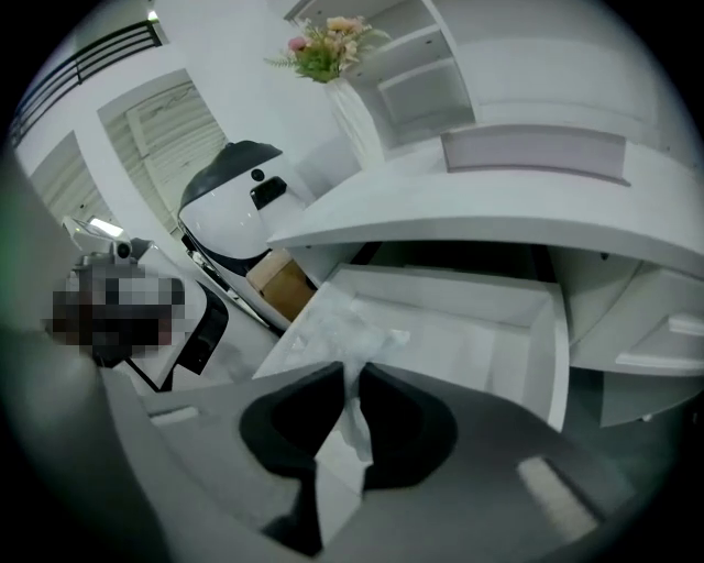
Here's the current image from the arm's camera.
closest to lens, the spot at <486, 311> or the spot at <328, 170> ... The spot at <486, 311>
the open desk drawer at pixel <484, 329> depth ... 0.202 m
